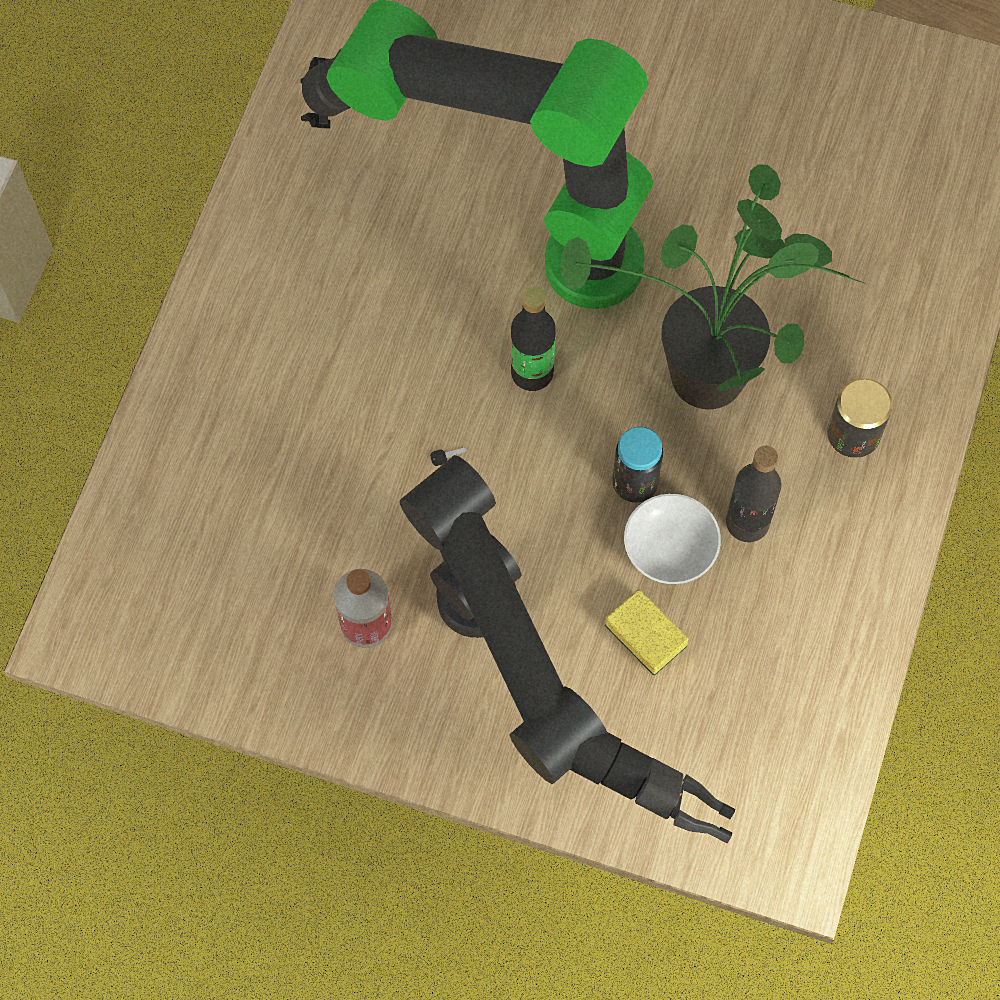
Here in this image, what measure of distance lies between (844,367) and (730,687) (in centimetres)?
50.0

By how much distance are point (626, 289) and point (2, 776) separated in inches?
55.48

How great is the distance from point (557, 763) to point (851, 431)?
2.165 feet

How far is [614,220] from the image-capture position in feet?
9.637

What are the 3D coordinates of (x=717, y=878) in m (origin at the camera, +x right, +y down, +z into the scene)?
(0.279, 0.486, 2.835)

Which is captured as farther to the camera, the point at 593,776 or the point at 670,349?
the point at 670,349

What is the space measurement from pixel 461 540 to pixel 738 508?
0.424 meters

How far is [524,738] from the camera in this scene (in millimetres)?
2646

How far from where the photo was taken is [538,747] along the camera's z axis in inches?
103.85

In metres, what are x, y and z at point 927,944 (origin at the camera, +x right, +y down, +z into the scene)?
(0.699, 0.727, 3.610)

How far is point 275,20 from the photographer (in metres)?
4.271

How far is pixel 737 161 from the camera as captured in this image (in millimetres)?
3223

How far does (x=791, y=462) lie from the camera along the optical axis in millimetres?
3047

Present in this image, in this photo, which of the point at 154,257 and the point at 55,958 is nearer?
the point at 55,958

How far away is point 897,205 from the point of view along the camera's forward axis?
10.482ft

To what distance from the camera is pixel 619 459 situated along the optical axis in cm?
293.0

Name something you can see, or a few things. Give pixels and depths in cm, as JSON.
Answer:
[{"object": "key", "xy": [443, 456], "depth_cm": 304.9}]

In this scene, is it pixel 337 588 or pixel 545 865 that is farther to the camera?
pixel 545 865
